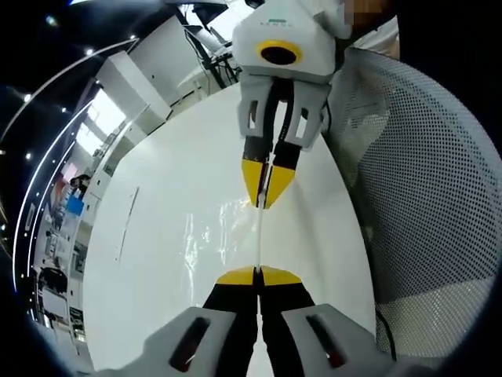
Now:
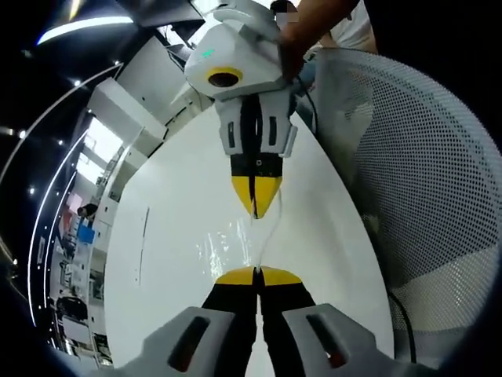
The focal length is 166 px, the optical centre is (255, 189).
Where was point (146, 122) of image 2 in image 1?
[151, 100]
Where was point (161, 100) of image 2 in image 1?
[170, 81]
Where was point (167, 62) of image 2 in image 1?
[182, 42]
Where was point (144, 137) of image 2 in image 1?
[147, 114]
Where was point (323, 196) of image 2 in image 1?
[324, 200]
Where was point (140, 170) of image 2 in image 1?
[137, 147]
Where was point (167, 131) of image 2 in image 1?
[171, 112]
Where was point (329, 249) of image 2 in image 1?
[322, 257]
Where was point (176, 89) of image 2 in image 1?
[186, 72]
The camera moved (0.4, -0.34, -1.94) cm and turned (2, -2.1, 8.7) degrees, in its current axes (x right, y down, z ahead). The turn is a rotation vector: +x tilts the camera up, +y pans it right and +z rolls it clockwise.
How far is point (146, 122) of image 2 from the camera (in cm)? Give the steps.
In image 1: (151, 100)
Lens distortion: too large to triangulate
Estimated depth: about 336.1 cm
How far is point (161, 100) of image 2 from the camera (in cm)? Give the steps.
In image 1: (170, 81)
Lens distortion: too large to triangulate
Estimated depth: about 375.8 cm
